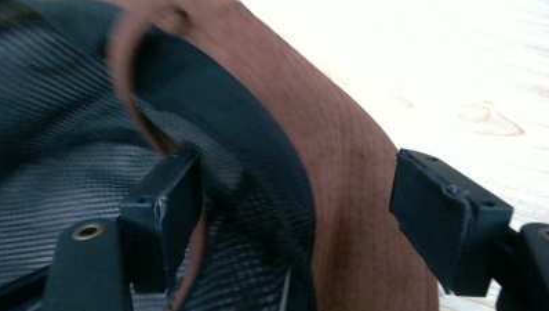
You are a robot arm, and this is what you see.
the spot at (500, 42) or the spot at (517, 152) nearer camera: the spot at (517, 152)
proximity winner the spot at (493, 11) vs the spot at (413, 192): the spot at (413, 192)
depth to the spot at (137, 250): 6.5cm
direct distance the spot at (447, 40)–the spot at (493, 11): 5.2cm
